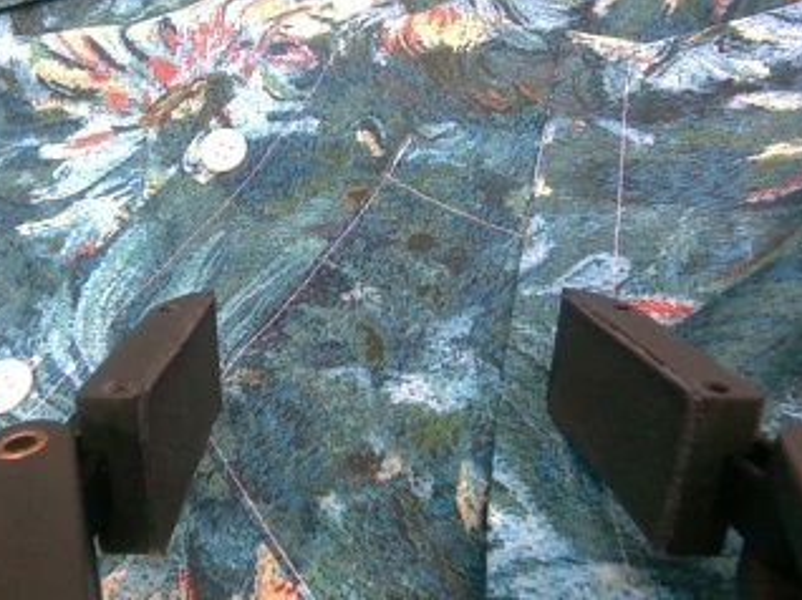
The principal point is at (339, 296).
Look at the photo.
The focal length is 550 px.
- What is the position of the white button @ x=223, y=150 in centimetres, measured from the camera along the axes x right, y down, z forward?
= [-3.3, -4.2, 15.5]
